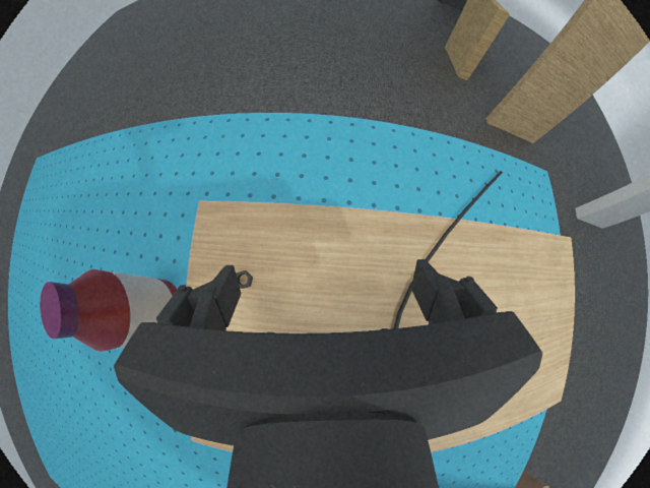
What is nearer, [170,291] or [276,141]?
[170,291]

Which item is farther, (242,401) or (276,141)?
(276,141)

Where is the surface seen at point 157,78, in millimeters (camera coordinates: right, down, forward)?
(-1141, -1128, 1064)

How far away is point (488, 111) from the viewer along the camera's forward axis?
109.0cm

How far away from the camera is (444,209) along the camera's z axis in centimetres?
20.0

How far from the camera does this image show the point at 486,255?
192 mm

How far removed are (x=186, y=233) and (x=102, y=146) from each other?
8.65 inches

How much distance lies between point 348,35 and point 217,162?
167.1 centimetres

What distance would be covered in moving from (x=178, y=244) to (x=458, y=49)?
6.168 ft

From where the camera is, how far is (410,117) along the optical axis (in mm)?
1027

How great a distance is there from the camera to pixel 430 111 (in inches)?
41.19

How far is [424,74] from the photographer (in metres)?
1.114

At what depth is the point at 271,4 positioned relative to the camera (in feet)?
4.192

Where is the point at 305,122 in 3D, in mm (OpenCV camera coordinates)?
(-19, -119, 212)

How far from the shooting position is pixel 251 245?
186 millimetres

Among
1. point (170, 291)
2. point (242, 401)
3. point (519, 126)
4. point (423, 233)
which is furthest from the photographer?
point (519, 126)

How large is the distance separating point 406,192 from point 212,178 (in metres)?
0.177
